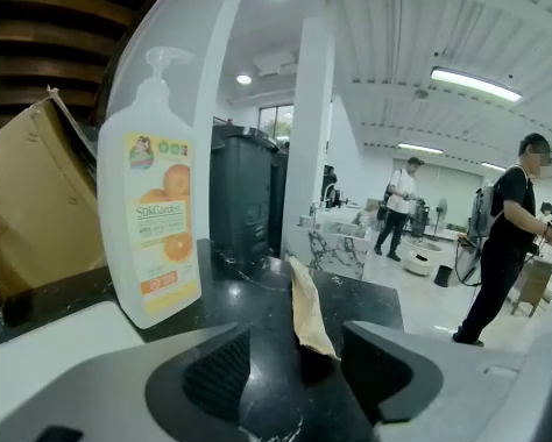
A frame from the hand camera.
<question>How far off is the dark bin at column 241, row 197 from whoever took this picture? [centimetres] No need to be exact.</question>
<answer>About 104 centimetres</answer>
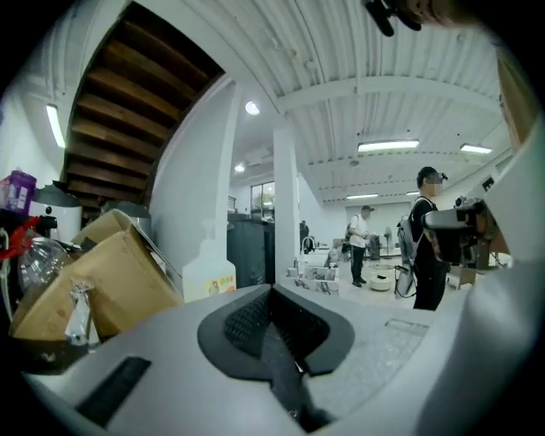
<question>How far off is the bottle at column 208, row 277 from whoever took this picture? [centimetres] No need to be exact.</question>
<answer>About 21 centimetres</answer>
